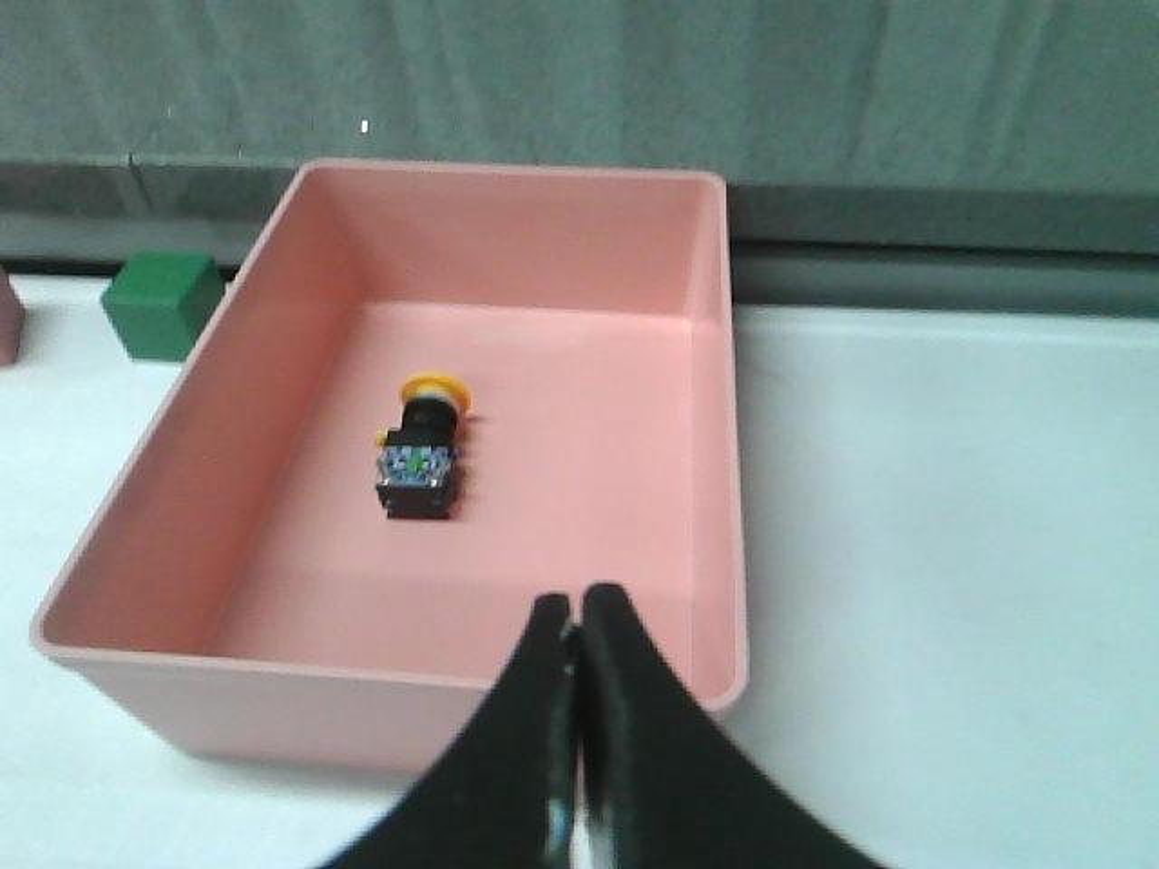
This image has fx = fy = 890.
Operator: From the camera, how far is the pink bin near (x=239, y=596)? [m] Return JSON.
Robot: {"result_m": 0.417}
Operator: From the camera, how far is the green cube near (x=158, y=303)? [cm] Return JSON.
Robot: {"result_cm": 50.8}
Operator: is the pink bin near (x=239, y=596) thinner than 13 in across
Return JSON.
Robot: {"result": true}
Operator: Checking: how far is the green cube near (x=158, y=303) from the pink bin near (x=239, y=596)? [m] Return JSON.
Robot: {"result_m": 0.190}
